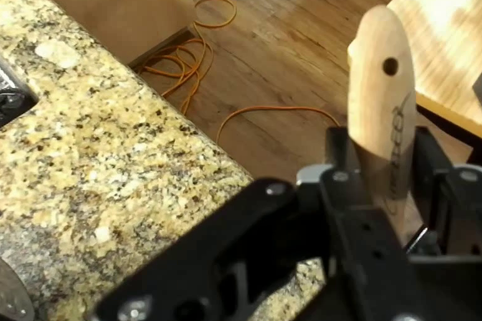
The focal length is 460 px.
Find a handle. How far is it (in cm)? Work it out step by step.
Location: (380, 108)
Edges: (348, 119), (415, 119)
Span in pixels = 415 - 348 = 67 px
Actual span ≈ 2.2 cm
Depth = focal length · actual span / span in pixels = 460 · 2.2 / 67 = 15.1 cm
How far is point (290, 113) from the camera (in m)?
1.545
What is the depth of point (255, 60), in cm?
169.0
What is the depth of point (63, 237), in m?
0.408
